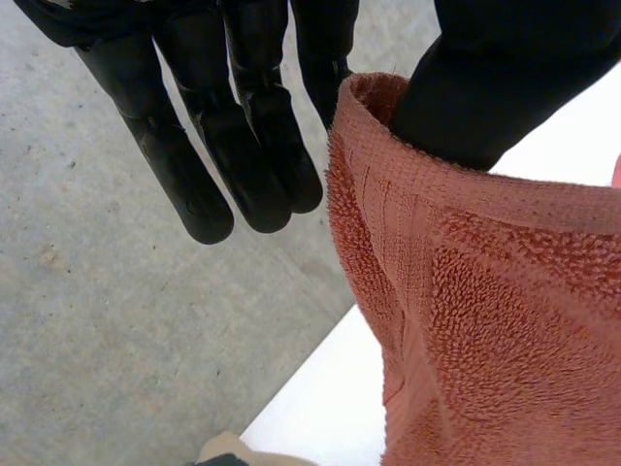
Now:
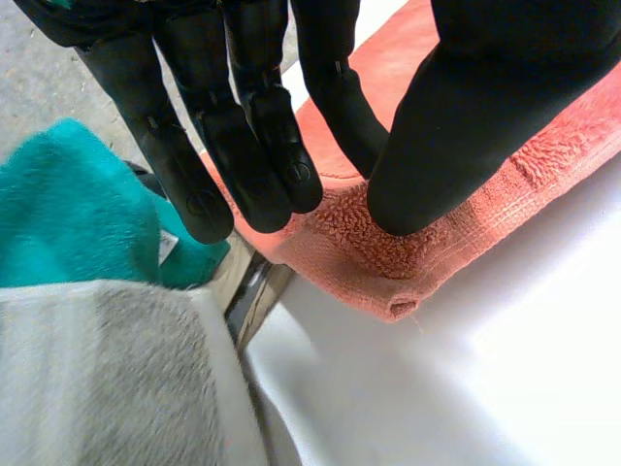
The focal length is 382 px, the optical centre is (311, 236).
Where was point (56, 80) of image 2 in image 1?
[177, 324]
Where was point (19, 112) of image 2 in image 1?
[147, 356]
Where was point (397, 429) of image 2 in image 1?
out of view
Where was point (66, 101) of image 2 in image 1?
[183, 340]
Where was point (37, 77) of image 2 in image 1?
[163, 324]
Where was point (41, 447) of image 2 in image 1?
out of view
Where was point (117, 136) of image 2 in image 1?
[224, 364]
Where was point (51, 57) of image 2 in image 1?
[175, 306]
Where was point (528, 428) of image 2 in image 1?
out of view
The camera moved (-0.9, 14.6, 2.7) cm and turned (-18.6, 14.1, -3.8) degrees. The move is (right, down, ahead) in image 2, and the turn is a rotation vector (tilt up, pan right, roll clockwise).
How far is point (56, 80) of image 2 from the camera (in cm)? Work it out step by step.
In image 1: (177, 324)
Lens distortion: small
Without the rotation = (177, 324) rotated by (18.6, -14.1, 3.8) degrees = (60, 188)
Shift in y = 188 - 80 = 108 px
Pixels from centre = 188 - 236 = -48 px
Depth = (focal length * move down - pixels from centre * move ahead) / shift = (382 * 14.6 - (-48) * 2.7) / 108 = (5577.2 - (-129.6)) / 108 = 5706.8 / 108 = 52.8 cm
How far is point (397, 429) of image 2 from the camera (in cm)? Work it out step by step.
In image 1: out of view, so can't triangulate
Depth ~ 16.5 cm
